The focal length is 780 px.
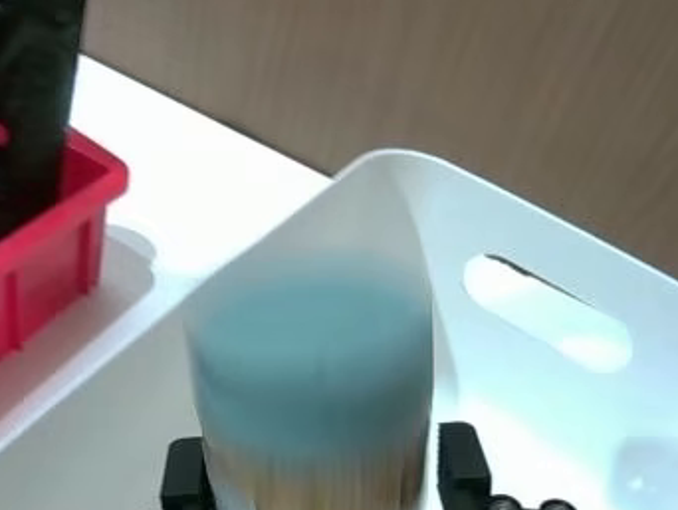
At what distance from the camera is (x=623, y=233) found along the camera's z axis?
0.453 meters

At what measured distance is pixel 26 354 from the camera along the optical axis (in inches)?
14.06

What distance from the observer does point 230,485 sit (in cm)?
14.2

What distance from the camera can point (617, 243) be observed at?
1.501 feet

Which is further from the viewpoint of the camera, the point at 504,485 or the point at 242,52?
the point at 242,52

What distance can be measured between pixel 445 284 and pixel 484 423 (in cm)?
7.2

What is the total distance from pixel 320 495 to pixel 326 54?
1.236 feet

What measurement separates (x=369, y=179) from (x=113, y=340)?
149 millimetres

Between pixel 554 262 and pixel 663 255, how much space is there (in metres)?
0.142

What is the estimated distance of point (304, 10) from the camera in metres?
0.466

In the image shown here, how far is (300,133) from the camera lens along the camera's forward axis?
0.517 meters

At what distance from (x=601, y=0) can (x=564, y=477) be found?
0.233m

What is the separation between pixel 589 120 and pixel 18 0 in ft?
0.965

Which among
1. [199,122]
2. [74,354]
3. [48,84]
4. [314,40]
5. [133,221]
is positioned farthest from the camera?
[199,122]

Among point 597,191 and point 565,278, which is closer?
point 565,278

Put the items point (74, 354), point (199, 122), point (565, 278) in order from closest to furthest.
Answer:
1. point (565, 278)
2. point (74, 354)
3. point (199, 122)

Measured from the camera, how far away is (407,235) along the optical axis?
14.26 inches

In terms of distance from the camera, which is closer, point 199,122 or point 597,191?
point 597,191

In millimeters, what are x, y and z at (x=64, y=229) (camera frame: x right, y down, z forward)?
(-117, -11, 327)

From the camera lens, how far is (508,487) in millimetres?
367

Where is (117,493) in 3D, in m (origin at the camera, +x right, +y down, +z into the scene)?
(-0.070, 0.075, 0.247)

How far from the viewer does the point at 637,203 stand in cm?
44.0

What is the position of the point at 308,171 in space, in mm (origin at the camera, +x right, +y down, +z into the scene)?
(-21, -56, 524)
